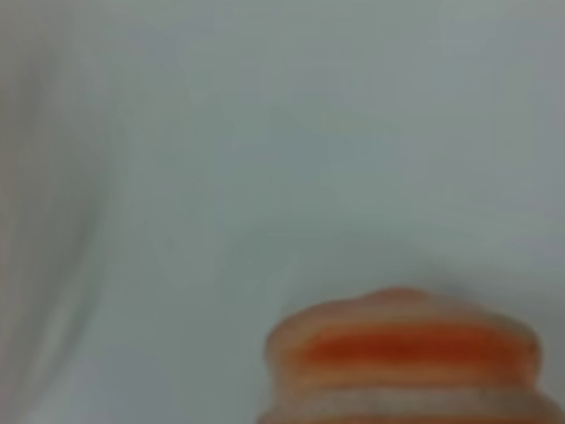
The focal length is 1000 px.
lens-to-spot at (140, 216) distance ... 22.2 cm
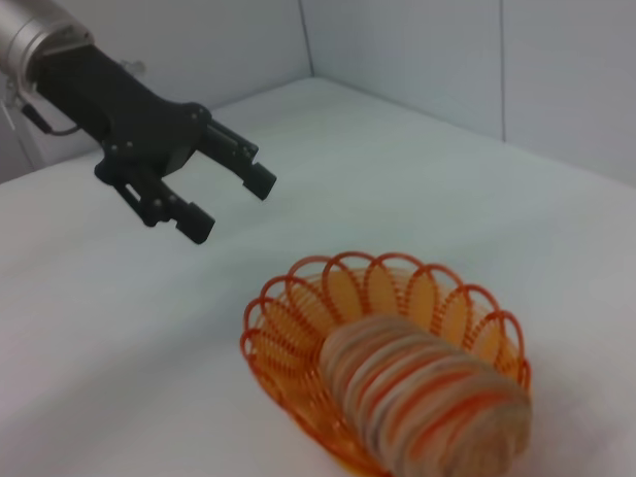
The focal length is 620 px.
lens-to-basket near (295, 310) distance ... 39.4 cm
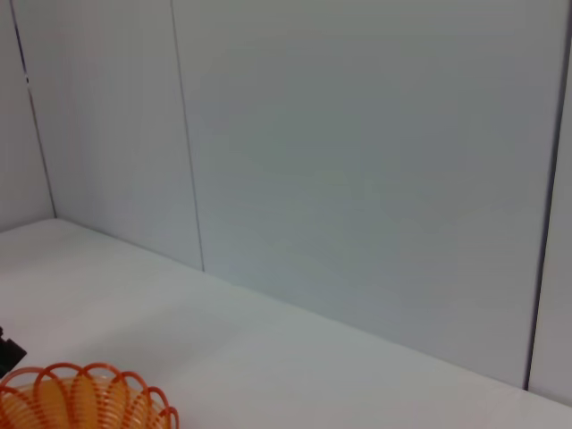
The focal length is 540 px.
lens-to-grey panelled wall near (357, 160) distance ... 49.5 cm
